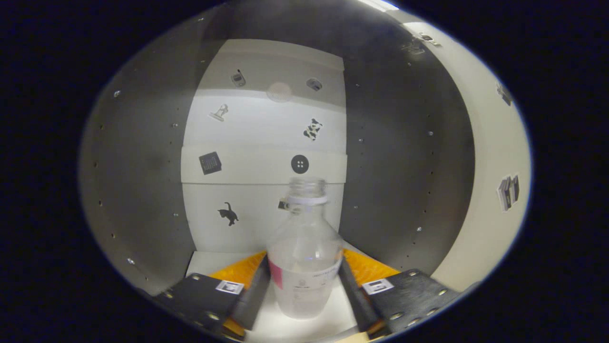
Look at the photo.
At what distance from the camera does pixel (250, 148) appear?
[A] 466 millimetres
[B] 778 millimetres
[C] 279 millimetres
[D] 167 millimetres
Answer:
C
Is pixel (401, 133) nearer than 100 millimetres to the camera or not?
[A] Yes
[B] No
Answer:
B
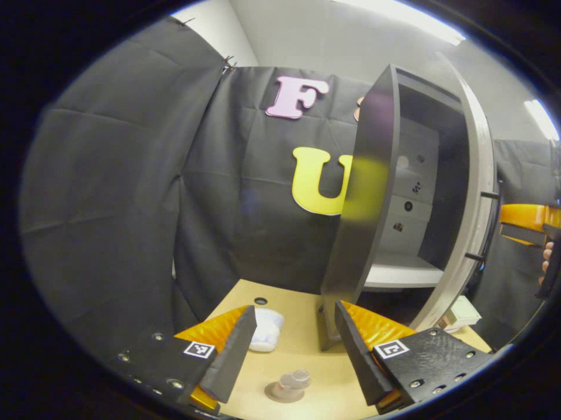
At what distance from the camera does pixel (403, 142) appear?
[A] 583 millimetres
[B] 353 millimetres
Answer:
A
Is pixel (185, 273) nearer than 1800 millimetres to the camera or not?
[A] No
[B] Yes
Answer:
B
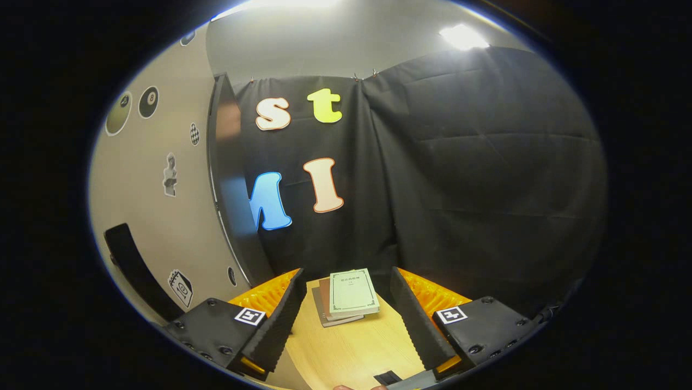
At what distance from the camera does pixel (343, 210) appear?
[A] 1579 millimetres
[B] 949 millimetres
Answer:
B
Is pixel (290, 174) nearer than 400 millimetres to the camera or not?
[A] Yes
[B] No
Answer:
B
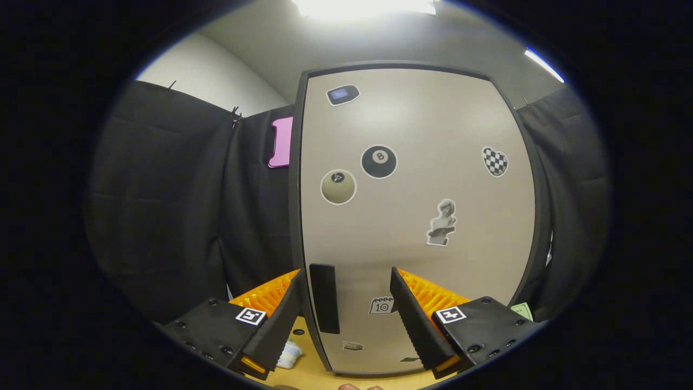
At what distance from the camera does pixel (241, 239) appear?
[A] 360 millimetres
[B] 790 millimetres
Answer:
B
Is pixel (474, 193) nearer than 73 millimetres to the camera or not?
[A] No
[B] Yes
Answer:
A
